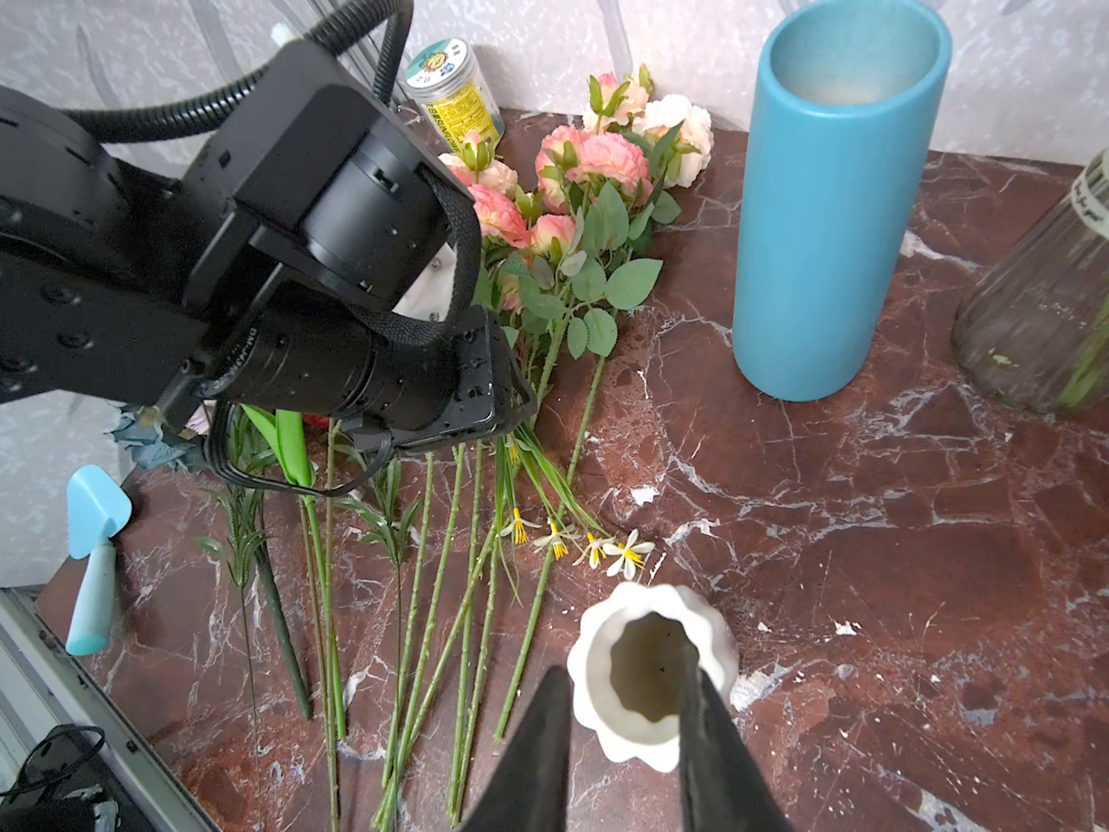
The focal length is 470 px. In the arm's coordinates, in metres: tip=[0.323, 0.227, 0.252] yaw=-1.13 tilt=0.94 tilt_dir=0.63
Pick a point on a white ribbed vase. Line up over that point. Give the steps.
White ribbed vase: pixel (642, 747)
Spot straight below the gripper: (716, 672)
Offset right in the picture ≈ -0.012 m
Offset up in the picture ≈ -0.018 m
Picture right, in the arm's axes = (cos(yaw), sin(yaw)) = (cos(-1.13), sin(-1.13)) = (0.427, -0.904)
Picture up, in the arm's axes = (-sin(yaw), cos(yaw)) = (0.904, 0.427)
Move = offset right × picture right + offset up × picture up = -0.012 × (0.427, -0.904) + (-0.018) × (0.904, 0.427) = (-0.021, 0.003) m
Goal = tip + move = (0.323, 0.227) + (-0.021, 0.003) = (0.302, 0.230) m
Length of the move = √((-0.021)² + 0.003²) = 0.021 m
Lined up already (within 0.02 m)? 0.021 ≥ 0.02, so no
